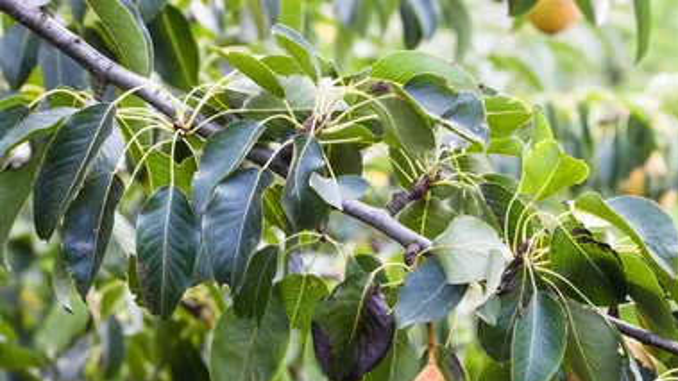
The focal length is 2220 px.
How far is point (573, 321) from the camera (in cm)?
137.1
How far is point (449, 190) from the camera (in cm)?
146.1
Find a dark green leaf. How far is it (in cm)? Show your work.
Pixel: (68, 163)
Edges: (38, 235), (101, 104)
Span in the image = √((101 − 38)² + (235 − 104)²) = 145 px
Real span ≈ 9.1 cm
Depth = focal length × real span / span in the image = 2220 × 9.1 / 145 = 139.3 cm
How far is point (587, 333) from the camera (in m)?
1.372
